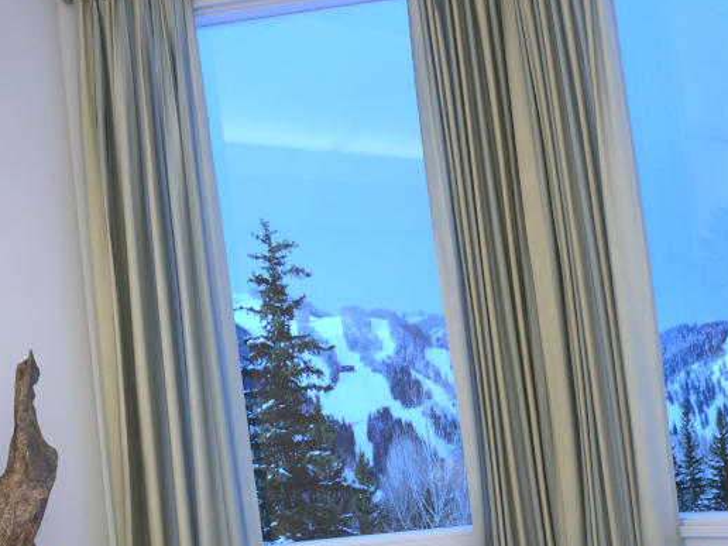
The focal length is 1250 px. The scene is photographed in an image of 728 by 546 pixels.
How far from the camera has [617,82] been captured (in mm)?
3066

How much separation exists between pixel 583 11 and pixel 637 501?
1195 millimetres

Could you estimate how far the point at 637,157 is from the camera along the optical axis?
3151 millimetres

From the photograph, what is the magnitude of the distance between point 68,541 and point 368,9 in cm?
165

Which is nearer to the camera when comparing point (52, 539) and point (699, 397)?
point (699, 397)

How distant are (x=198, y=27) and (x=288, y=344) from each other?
3.03 feet

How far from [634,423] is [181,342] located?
1196 mm

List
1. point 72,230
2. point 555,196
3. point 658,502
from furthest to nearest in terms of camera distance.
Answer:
1. point 72,230
2. point 555,196
3. point 658,502

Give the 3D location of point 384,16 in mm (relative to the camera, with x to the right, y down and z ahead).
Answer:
(54, -698, 3489)

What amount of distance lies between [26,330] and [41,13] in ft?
2.89

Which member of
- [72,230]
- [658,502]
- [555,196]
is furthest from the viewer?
[72,230]

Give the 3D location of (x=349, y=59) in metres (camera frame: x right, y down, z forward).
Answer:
(-0.04, -0.58, 3.48)

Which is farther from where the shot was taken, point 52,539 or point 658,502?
point 52,539

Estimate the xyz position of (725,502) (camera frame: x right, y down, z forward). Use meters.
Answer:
(0.85, 0.54, 2.94)

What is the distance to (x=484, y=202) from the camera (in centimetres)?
331

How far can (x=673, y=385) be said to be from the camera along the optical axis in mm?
3059

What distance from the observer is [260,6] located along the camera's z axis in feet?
11.4

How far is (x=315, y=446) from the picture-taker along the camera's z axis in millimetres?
3363

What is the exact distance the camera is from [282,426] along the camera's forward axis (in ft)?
11.1

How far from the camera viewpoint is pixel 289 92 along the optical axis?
11.4ft

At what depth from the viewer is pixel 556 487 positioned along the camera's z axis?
3.16 metres

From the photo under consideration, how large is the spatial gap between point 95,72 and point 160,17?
0.23m

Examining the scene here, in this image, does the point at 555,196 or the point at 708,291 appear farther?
the point at 555,196
